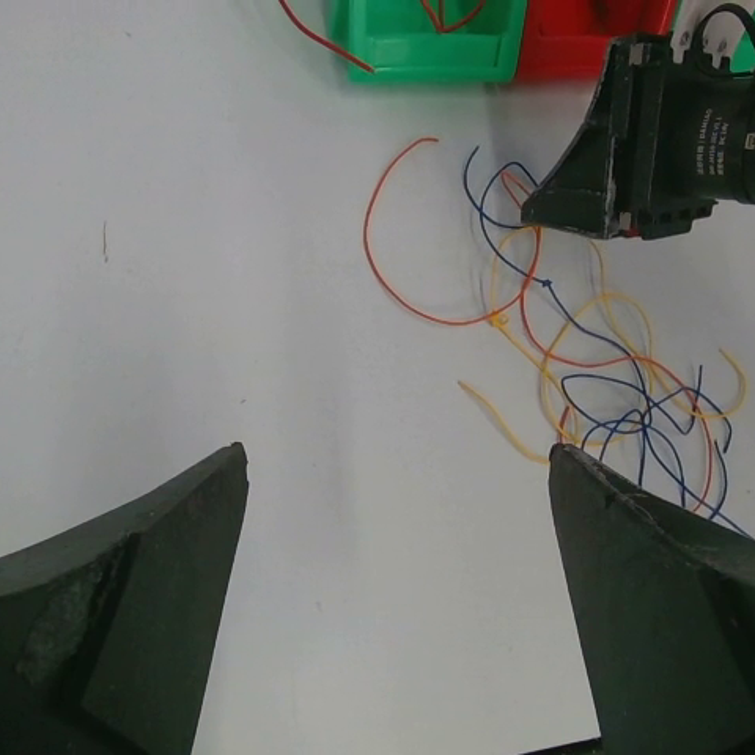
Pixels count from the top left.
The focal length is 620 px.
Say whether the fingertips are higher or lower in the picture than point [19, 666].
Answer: Higher.
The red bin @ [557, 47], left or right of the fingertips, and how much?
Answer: Right 11.2 cm.
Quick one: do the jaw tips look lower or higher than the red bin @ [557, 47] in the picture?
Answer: Lower.
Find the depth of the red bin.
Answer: 43.0 cm.
